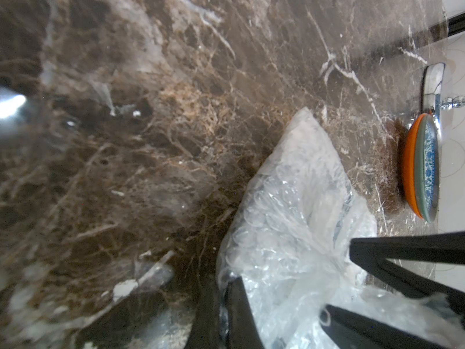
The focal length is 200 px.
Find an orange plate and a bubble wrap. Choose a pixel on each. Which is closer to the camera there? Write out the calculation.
Orange plate: pixel (408, 158), depth ≈ 26.6 cm
Bubble wrap: pixel (295, 262), depth ≈ 10.1 cm
Comparison: 10.1 < 26.6
Answer: bubble wrap
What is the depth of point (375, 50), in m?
0.23
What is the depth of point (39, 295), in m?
0.07
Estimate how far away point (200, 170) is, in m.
0.10
